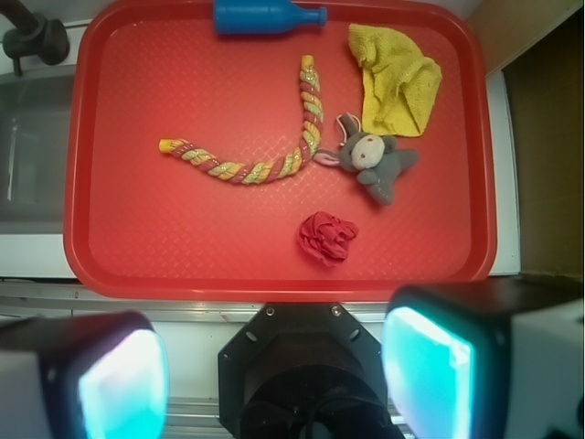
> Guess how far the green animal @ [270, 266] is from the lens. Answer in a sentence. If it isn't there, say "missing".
missing
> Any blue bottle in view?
yes
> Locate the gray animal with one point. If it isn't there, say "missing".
[375, 160]
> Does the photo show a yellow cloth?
yes
